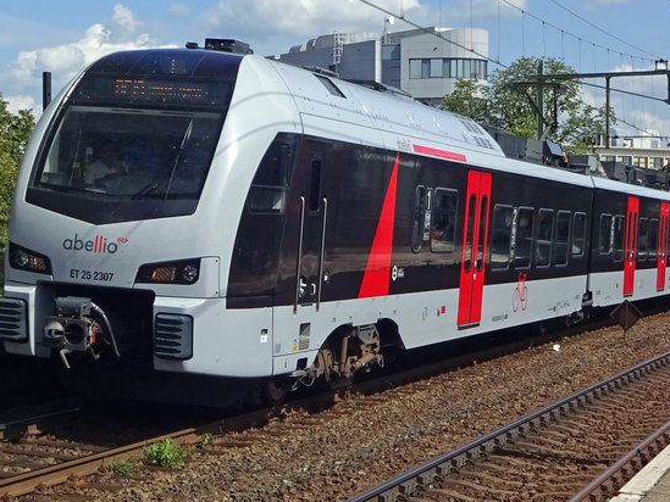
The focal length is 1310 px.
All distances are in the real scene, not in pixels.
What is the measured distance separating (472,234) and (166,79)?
19.1ft

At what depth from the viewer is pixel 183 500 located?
9338 mm

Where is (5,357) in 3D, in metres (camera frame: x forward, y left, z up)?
(13.83, 3.48, -1.13)

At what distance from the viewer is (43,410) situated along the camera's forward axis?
13271mm

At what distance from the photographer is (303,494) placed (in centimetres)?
966

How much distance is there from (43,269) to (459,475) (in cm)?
417

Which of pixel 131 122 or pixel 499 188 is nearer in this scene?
pixel 131 122

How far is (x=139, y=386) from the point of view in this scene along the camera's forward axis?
473 inches

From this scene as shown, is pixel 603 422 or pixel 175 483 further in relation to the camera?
pixel 603 422

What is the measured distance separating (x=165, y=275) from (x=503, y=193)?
7.70 m

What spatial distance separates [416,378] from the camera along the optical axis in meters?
16.8

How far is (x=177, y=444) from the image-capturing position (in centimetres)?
1134

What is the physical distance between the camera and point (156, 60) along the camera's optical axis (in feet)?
39.8

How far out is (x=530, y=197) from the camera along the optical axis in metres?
19.1

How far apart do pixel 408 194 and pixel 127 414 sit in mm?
3992

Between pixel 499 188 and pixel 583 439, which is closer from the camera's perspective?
pixel 583 439

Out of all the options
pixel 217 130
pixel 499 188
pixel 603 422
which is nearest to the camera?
pixel 217 130

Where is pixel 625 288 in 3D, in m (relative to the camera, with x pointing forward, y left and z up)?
(25.91, -5.72, -0.73)

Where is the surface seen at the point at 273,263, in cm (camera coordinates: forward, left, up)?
(1175, 55, -12)

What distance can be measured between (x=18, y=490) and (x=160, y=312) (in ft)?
7.21

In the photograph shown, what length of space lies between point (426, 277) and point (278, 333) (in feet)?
11.9

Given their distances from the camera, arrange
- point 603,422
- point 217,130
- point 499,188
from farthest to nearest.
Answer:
point 499,188 > point 603,422 > point 217,130

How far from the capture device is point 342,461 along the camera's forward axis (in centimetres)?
1093
